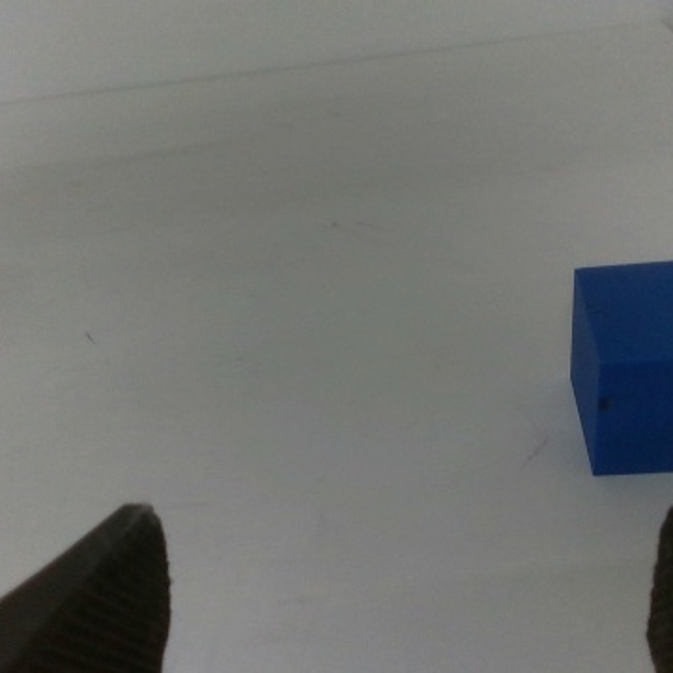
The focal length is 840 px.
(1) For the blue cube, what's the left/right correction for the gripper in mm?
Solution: Probably 85 mm to the right.
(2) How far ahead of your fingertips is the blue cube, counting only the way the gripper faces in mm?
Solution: Roughly 139 mm.
